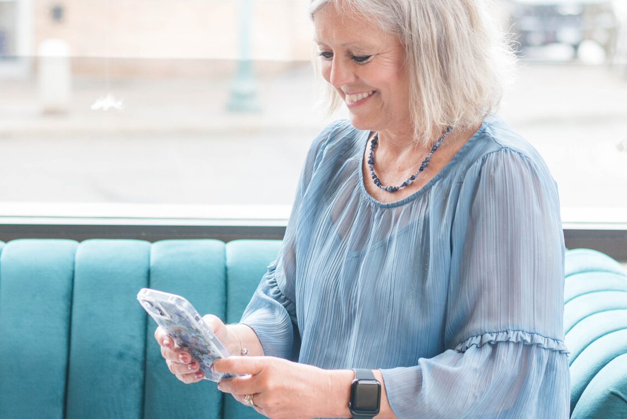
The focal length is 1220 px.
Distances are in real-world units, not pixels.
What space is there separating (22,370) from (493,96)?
119 centimetres

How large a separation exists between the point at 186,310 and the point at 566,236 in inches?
56.9

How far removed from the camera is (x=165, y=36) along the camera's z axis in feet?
9.71

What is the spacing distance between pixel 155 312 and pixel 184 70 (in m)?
1.37

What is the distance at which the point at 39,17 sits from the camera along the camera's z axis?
9.57 feet

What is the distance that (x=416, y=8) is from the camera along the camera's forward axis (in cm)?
185

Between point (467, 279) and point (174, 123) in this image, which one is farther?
point (174, 123)

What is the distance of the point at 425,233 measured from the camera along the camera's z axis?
187 cm

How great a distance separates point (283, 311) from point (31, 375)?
685 mm

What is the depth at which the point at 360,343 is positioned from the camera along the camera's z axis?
190cm

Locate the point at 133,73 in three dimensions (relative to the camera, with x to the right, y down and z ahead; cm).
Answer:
(-44, -34, 297)

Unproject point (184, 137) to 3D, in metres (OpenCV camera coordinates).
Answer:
(-0.32, -0.18, 3.02)

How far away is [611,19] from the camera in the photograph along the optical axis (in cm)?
298

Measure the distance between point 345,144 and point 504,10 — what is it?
3.39ft

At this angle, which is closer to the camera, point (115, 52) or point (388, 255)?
point (388, 255)

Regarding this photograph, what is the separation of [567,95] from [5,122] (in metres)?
1.38

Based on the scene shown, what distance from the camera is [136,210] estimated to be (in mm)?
2976

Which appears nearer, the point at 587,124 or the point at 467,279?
the point at 467,279

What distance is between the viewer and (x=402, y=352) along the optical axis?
1.86 m

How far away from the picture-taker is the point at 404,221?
6.22 ft

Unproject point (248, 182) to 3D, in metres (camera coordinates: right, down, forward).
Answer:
(-0.16, -0.07, 3.03)
